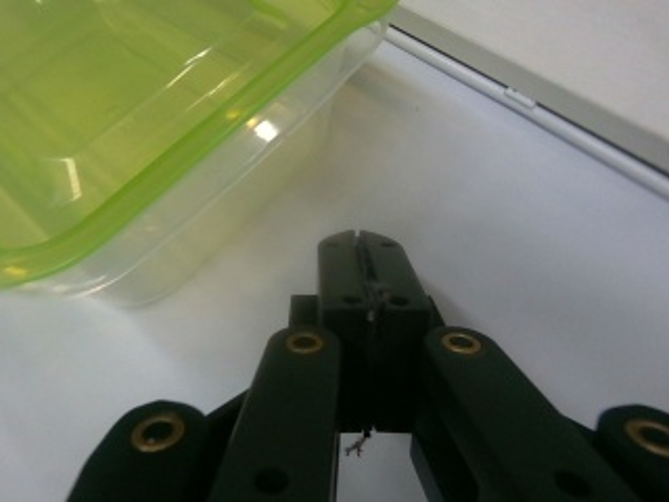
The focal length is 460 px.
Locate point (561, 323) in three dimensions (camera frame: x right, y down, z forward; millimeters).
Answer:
(56, 18, 116)

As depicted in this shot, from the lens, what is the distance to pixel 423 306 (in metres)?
0.077

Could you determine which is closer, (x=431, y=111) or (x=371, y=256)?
(x=371, y=256)

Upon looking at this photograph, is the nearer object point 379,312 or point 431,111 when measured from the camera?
point 379,312

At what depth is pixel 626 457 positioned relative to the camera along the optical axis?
54mm

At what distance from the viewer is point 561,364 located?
11.1cm

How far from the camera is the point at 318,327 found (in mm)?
75

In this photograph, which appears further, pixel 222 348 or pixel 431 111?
pixel 431 111

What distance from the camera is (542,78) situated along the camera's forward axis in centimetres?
13.4

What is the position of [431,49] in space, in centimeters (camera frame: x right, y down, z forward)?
(3.3, -6.8, 15.5)

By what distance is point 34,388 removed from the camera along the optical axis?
0.110m

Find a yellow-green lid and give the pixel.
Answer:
(57, 126)

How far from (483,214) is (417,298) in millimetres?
61

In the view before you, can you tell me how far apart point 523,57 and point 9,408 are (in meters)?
0.171

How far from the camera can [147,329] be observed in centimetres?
11.7

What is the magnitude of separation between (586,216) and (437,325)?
0.075 metres

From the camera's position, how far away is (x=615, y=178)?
0.135 m

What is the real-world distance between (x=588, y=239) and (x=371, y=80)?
3.32 inches
